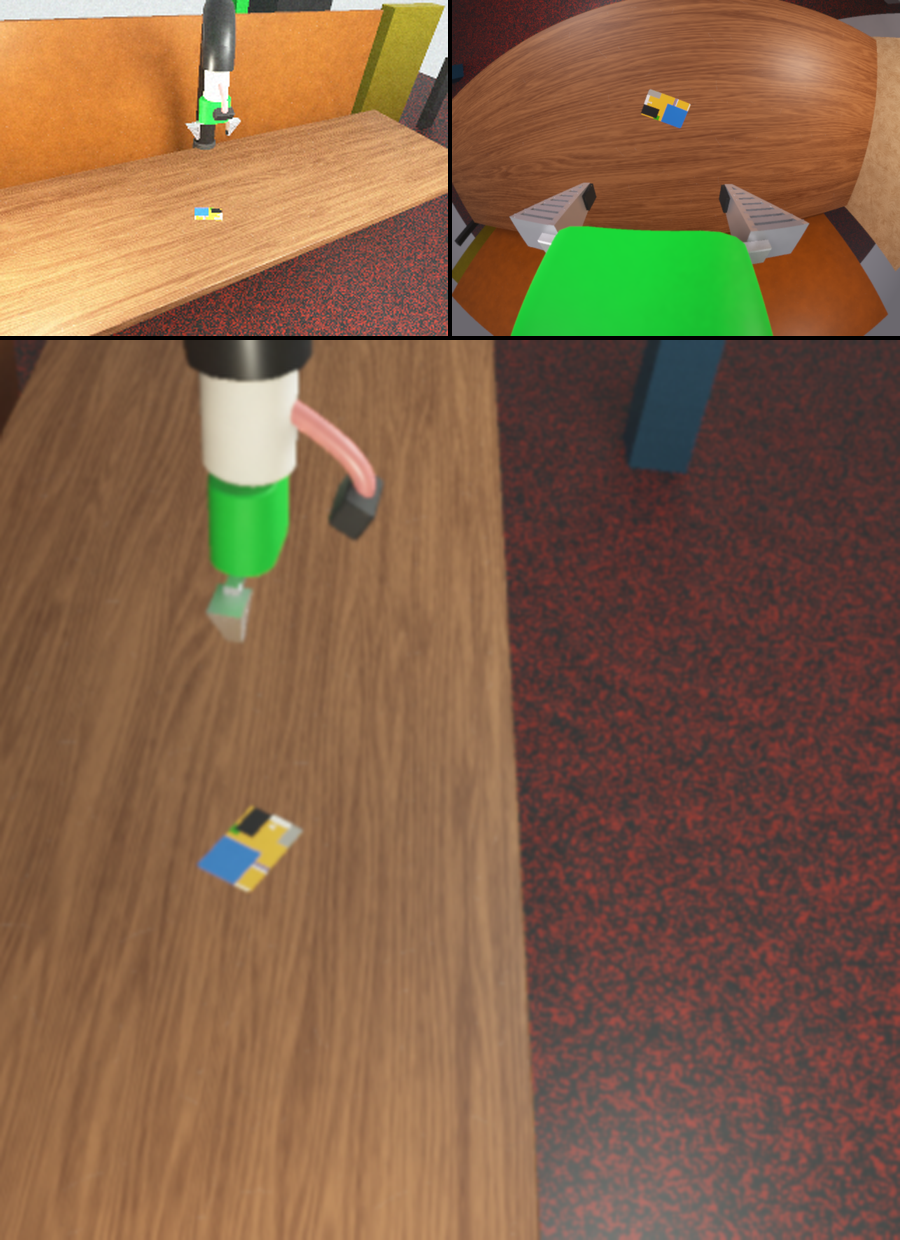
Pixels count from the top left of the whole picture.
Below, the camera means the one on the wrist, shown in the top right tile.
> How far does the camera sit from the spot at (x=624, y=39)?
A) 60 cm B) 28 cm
B) 28 cm
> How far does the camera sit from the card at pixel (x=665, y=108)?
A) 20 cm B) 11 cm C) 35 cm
C) 35 cm
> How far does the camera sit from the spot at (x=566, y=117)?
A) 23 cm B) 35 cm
B) 35 cm
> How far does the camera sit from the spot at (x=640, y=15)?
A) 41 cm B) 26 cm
B) 26 cm
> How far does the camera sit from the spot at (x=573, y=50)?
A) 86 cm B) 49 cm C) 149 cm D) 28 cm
D) 28 cm
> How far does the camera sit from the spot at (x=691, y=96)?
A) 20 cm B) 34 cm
B) 34 cm
